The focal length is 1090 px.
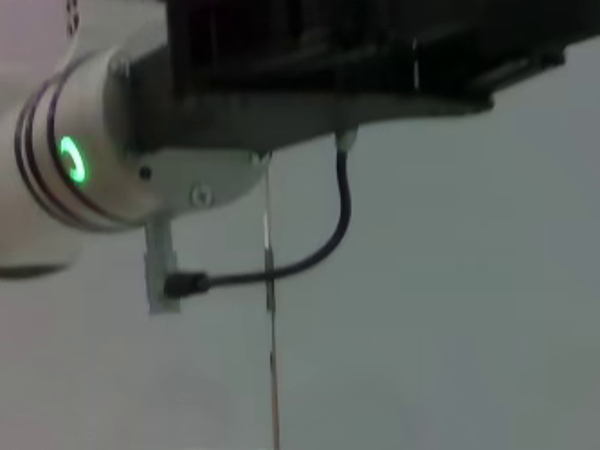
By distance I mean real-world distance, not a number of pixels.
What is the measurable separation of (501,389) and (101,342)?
291mm

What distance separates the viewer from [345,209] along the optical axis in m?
0.753

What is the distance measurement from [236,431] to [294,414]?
0.043m

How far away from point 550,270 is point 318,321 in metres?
0.174

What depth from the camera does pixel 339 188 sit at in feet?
2.471

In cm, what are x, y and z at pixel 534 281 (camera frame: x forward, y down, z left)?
(78.6, 4.1, -17.1)

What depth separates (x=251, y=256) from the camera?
2.498 feet

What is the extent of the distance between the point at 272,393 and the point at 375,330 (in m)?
0.087

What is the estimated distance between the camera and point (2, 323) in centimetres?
75.2

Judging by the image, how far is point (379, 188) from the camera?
761mm

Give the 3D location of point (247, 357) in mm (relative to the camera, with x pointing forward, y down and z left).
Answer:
(775, 94, 37)

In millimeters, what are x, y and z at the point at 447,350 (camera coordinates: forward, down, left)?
(789, 92, -108)

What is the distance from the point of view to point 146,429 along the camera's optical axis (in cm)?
77.7

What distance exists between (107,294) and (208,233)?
0.261 feet

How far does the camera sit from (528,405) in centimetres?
80.5

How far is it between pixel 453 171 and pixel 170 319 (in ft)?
0.729

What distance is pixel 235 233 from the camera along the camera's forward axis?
75.7 centimetres

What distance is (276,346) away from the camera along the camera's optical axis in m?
0.776
